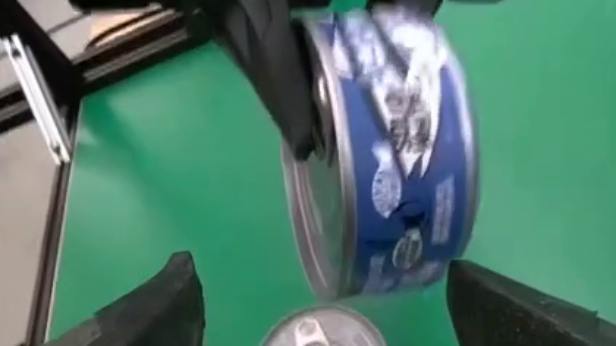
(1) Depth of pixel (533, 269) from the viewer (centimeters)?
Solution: Roughly 30.7 cm.
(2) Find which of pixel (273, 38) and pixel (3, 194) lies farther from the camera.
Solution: Pixel (3, 194).
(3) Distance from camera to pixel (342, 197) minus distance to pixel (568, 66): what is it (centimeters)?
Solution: Roughly -28.6 cm.
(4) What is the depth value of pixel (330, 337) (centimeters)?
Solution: Roughly 28.6 cm.
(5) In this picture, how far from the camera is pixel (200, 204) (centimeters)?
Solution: Roughly 43.0 cm.
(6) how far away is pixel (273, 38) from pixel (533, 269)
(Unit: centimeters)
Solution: Roughly 25.0 cm.
